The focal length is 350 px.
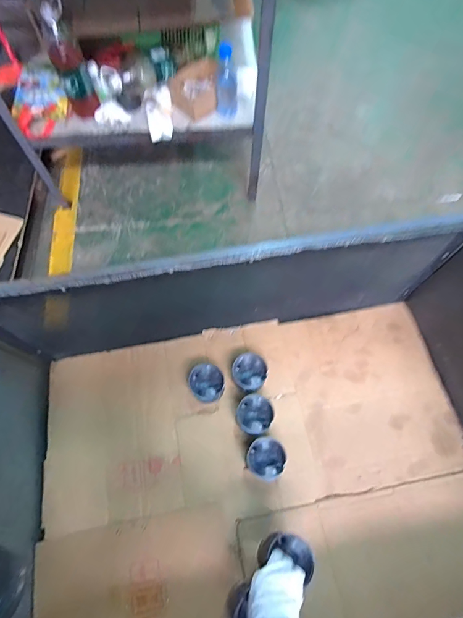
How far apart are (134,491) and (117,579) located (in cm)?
16.8

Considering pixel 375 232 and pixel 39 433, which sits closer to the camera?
pixel 375 232

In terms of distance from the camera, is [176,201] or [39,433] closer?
[39,433]

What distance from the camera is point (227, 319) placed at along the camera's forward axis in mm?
956

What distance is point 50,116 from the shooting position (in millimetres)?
1248

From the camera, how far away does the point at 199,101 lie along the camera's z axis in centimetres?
119.6

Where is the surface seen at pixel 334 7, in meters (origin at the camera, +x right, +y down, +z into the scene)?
(0.598, -1.745, 2.023)

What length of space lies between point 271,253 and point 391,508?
655 millimetres

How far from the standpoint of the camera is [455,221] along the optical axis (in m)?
0.668

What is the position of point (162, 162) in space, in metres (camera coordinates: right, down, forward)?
(-0.325, -0.685, 1.634)

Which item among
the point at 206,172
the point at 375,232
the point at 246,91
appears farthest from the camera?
the point at 206,172

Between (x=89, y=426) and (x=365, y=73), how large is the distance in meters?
2.020

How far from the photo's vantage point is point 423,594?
740 mm

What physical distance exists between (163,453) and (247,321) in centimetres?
39.9

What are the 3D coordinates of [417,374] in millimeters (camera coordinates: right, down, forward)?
(485, 170, 911)

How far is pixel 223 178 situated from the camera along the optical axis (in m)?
1.610

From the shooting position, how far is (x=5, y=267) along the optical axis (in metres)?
1.265

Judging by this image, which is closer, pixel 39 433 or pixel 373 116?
pixel 39 433

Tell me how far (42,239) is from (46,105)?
529mm

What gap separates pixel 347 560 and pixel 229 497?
0.950 ft

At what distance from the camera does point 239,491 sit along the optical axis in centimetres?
82.1

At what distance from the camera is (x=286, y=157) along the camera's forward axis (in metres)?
1.630

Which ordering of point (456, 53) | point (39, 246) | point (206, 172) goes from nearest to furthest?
point (39, 246) < point (206, 172) < point (456, 53)
